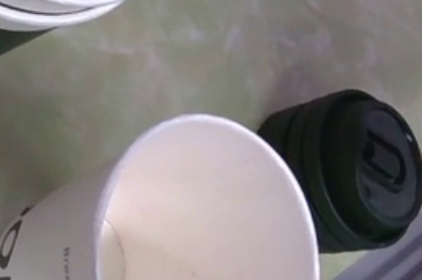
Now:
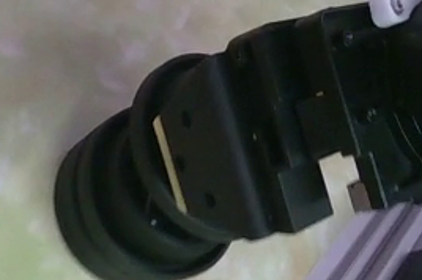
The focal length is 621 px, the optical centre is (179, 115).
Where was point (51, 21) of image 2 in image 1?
out of view
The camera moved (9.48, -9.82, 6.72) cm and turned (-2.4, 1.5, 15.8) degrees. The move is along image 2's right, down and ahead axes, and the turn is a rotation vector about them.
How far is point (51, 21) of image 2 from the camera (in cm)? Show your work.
Match in image 1: out of view, so can't triangulate
Depth ≈ 35.3 cm
